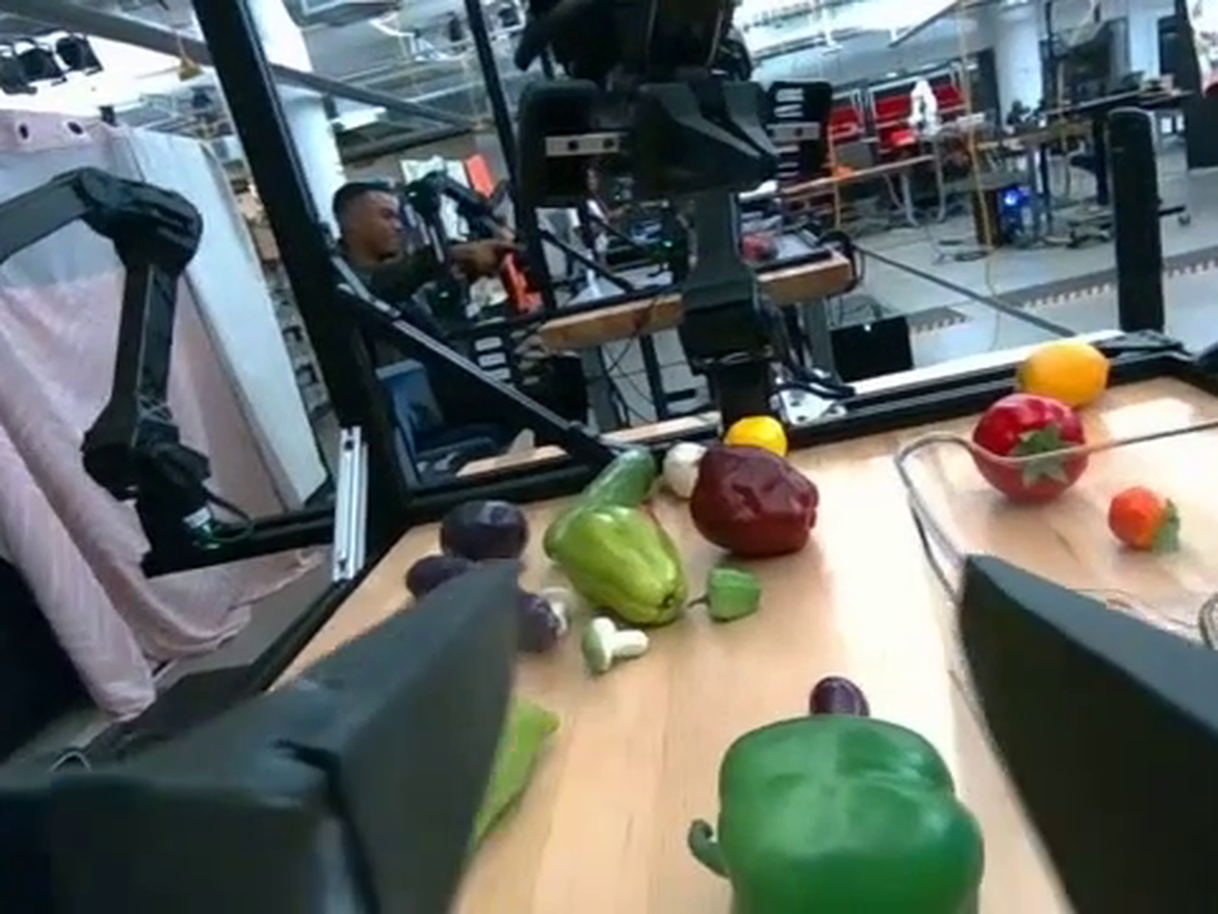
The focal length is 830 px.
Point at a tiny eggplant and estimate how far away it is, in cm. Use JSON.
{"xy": [843, 689], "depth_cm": 37.1}
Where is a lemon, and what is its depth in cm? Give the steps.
Pixel: (1061, 371)
Endpoints: (1027, 359), (1107, 383)
Span in pixels = sqrt((1107 - 1027)^2 + (383 - 359)^2) = 84 px
True span: about 6.5 cm
Distance = focal length * true span / span in pixels = 830 * 6.5 / 84 = 64.2 cm
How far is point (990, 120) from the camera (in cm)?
461.5
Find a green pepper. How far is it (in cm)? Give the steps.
Pixel: (848, 828)
Endpoints: (721, 814), (968, 814)
Span in pixels = 968 - 721 = 247 px
True span: about 7.2 cm
Distance = focal length * true span / span in pixels = 830 * 7.2 / 247 = 24.2 cm
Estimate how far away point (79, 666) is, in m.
2.38
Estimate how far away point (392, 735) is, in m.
0.07
